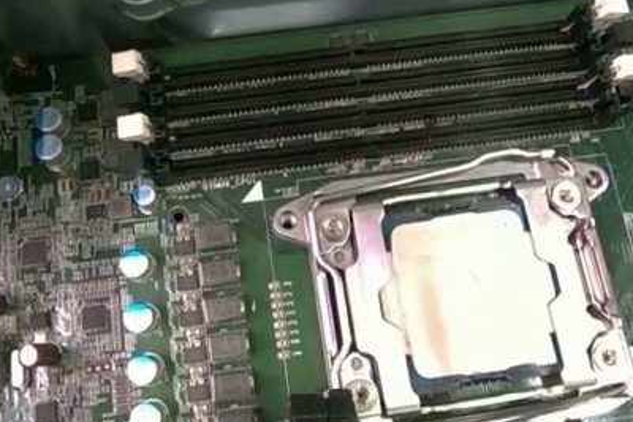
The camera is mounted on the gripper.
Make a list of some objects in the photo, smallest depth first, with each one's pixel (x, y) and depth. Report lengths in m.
- blue-topped cylindrical capacitor: [140, 316]; 0.170 m
- blue-topped cylindrical capacitor: [135, 264]; 0.174 m
- blue-topped cylindrical capacitor: [144, 196]; 0.179 m
- blue-topped cylindrical capacitor: [51, 150]; 0.183 m
- blue-topped cylindrical capacitor: [48, 119]; 0.186 m
- black RAM slot: [204, 165]; 0.188 m
- black RAM slot: [409, 111]; 0.195 m
- black RAM slot: [380, 79]; 0.197 m
- black RAM slot: [432, 60]; 0.201 m

